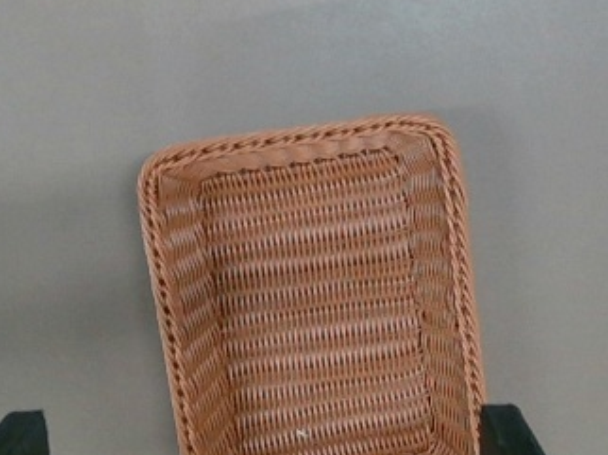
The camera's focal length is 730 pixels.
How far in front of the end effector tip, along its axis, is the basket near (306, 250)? ~43.7 cm.
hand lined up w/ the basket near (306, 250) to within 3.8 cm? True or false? False.
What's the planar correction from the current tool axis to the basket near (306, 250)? 0.9 cm right / 7.1 cm down.
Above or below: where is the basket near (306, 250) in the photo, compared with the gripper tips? Above.
